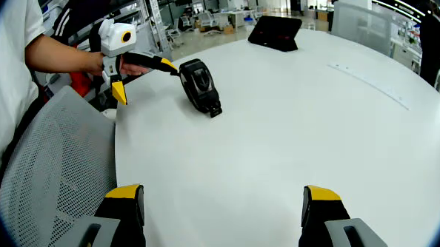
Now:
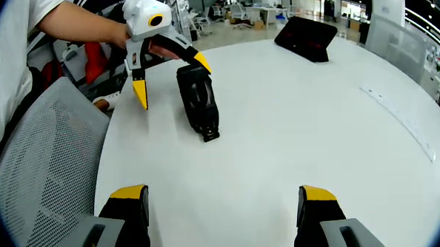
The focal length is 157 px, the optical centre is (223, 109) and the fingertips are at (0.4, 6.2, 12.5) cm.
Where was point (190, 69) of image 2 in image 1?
[192, 62]
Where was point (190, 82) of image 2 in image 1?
[194, 71]
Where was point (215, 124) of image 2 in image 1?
[218, 104]
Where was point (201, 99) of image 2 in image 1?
[205, 83]
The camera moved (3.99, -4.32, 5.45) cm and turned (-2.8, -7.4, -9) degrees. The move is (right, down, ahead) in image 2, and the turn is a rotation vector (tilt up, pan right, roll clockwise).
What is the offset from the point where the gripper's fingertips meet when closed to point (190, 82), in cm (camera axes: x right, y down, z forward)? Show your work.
In image 1: (194, 71)
Lens distortion: small
Corrected for the turn = (194, 71) rotated by (2.8, 7.4, 9) degrees = (221, 61)
Shift in x = 221 - 190 = 31 px
Pixels from centre = 221 - 223 = -2 px
Depth = (focal length × move right - pixels from centre × move ahead) / shift = (157 × 3.99 - (-2) × 5.45) / 31 = (626.43 - (-10.9)) / 31 = 637.33 / 31 = 20.6 cm
Right of the camera = (x - centre x) × depth / focal length = (190 - 223) × 20.6 / 157 = -4.3 cm
Down from the camera = (y - centre y) × depth / focal length = (82 - 109) × 20.6 / 157 = -3.5 cm
Offset = (right, down, depth) - fingertips = (-4.3, -3.5, 20.6) - (0.4, 6.2, 12.5) = (-4.7, -9.7, 8.1) cm
Would closing now pinch that exact spot? no
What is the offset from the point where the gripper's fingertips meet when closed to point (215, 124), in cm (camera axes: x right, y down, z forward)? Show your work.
In image 1: (218, 104)
Lens distortion: small
Corrected for the turn = (218, 104) rotated by (2.8, 7.4, 9) degrees = (240, 97)
Shift in y = 97 - 124 = -27 px
Pixels from centre = 97 - 109 = -12 px
Depth = (focal length × move down - pixels from centre × move ahead) / shift = (157 × (-4.32) - (-12) × 5.45) / (-27) = (-678.24 - (-65.4)) / (-27) = -612.84 / (-27) = 22.7 cm
Right of the camera = (x - centre x) × depth / focal length = (215 - 223) × 22.7 / 157 = -1.2 cm
Down from the camera = (y - centre y) × depth / focal length = (124 - 109) × 22.7 / 157 = 2.2 cm
Offset = (right, down, depth) - fingertips = (-1.2, 2.2, 22.7) - (0.4, 6.2, 12.5) = (-1.6, -4.0, 10.2) cm
Would closing now pinch that exact spot? no
